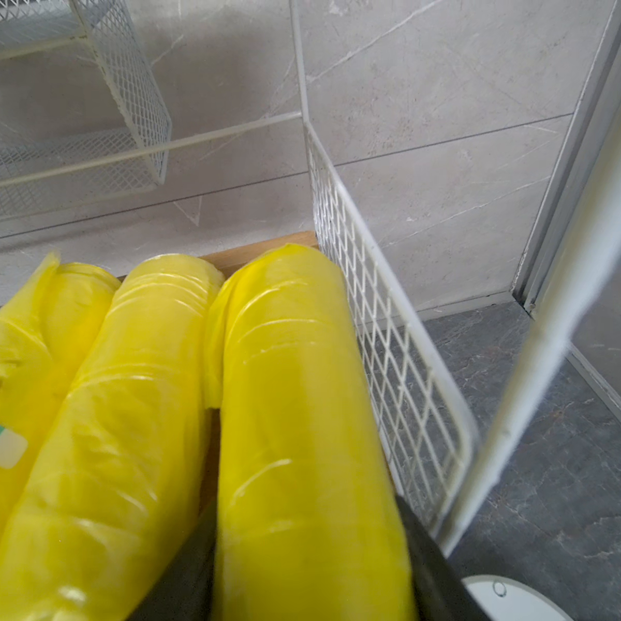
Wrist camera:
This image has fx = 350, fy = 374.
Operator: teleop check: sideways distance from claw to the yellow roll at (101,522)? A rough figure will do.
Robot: left 0.05 metres
